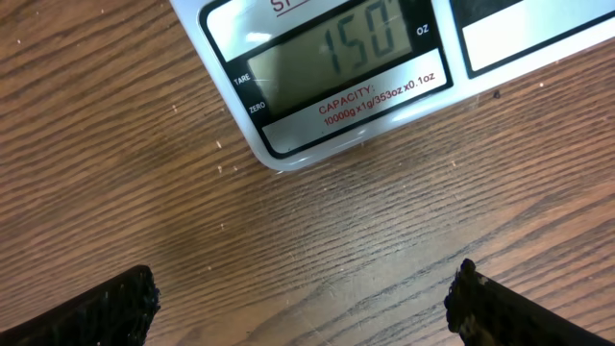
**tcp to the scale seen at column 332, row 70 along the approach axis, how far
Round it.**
4 centimeters

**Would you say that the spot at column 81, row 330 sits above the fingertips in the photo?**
no

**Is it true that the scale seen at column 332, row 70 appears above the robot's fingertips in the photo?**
yes

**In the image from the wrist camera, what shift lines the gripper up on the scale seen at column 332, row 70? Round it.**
1 centimeter to the right, 6 centimeters up

